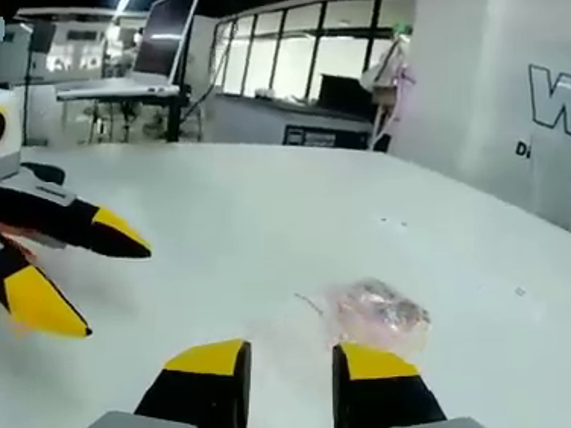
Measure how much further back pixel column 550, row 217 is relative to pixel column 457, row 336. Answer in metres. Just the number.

0.95

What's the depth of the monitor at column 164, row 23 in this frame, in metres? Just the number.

0.65

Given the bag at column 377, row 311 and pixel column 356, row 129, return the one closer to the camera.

bag at column 377, row 311

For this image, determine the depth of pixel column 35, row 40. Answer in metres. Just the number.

2.25

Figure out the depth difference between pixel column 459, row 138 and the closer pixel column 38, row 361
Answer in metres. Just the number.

2.26

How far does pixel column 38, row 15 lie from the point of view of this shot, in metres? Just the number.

3.23

